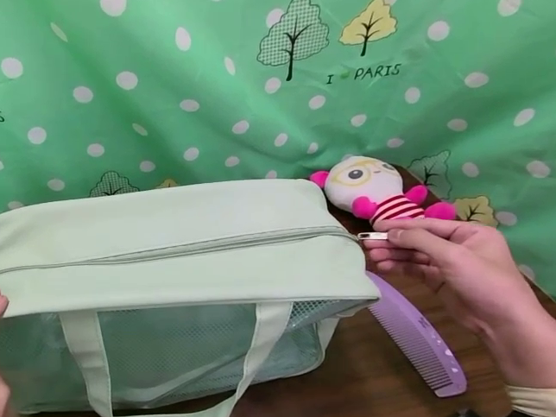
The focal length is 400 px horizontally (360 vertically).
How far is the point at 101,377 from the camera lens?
303 mm

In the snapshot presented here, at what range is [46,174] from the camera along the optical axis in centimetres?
55.9

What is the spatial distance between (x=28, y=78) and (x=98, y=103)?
10.1 cm

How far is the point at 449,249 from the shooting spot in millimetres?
342

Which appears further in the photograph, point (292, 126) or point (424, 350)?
point (292, 126)

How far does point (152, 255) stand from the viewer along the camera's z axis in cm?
32.8

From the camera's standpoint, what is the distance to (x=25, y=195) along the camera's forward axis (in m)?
0.567

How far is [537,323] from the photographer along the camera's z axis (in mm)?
326

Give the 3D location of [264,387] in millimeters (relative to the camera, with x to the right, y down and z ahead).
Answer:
(-15, 233, 476)

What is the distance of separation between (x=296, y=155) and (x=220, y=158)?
5.78 inches

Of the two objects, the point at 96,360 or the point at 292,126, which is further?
the point at 292,126

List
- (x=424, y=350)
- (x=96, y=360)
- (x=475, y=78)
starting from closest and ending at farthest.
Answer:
(x=96, y=360), (x=424, y=350), (x=475, y=78)

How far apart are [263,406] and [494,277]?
28.3cm

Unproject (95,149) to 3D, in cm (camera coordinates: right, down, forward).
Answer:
(-28.0, -10.6, 58.6)

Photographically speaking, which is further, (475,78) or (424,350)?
(475,78)

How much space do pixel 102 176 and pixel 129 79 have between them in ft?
0.720

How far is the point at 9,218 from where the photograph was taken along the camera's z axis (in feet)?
1.032

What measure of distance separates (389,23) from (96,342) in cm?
61.3

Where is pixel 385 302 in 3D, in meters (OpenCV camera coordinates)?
(0.139, 0.142, 0.599)

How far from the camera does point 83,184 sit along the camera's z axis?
2.016ft

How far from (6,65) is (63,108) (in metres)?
0.093

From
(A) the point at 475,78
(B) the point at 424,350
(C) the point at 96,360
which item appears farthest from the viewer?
(A) the point at 475,78

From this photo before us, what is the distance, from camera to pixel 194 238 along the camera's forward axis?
33.7cm
